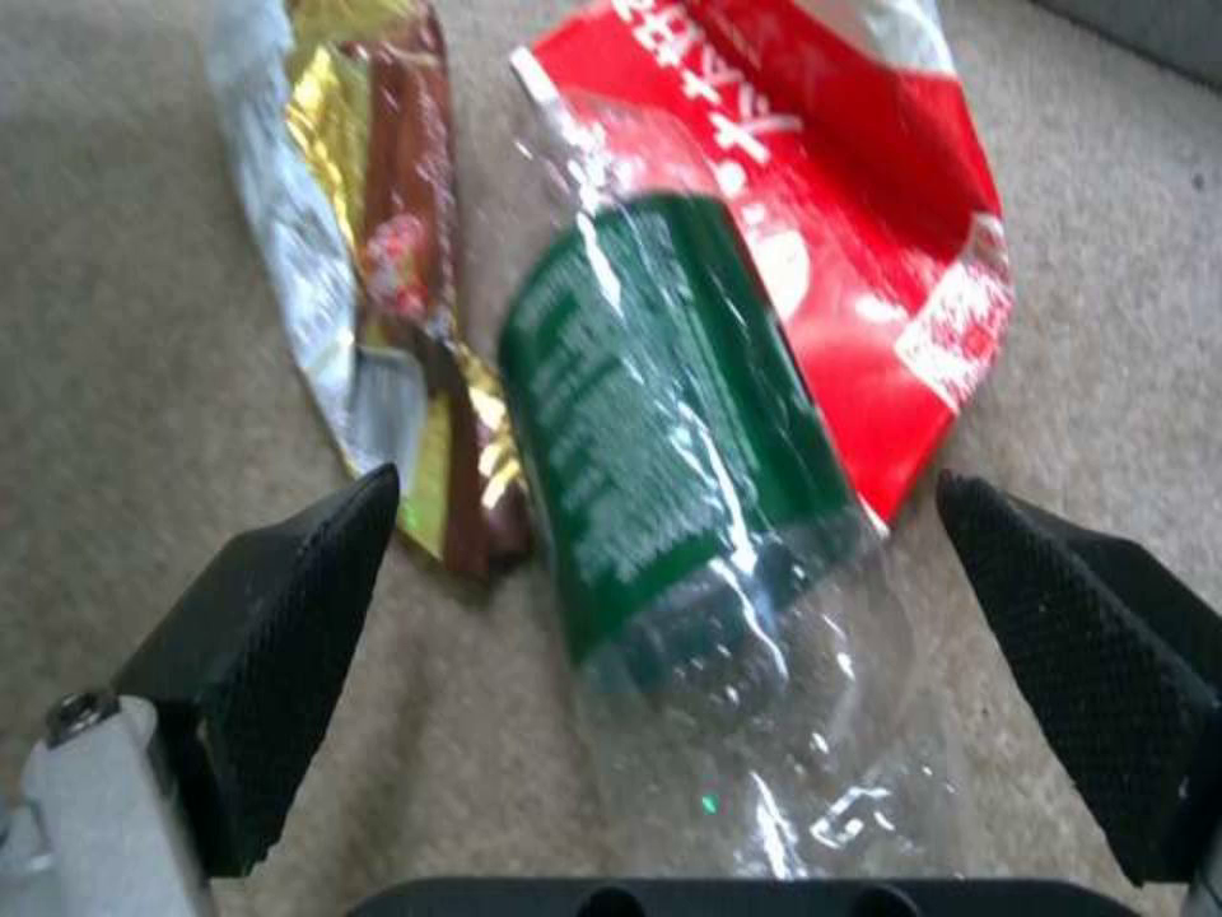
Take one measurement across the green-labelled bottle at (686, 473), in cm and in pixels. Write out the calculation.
True size: about 5.3 cm
Edges: (535, 506), (830, 442)
Size in the image = sqrt((830 - 535)^2 + (506 - 442)^2) = 302 px
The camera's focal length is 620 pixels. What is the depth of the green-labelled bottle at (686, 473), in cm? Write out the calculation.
Distance = focal length * true size / size in the image = 620 * 5.3 / 302 = 10.9 cm
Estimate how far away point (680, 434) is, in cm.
10.0
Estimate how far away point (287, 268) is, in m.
0.16
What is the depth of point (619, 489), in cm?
10.1
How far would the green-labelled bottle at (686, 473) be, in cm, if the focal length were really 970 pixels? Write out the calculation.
Distance = focal length * true size / size in the image = 970 * 5.3 / 302 = 17.0 cm
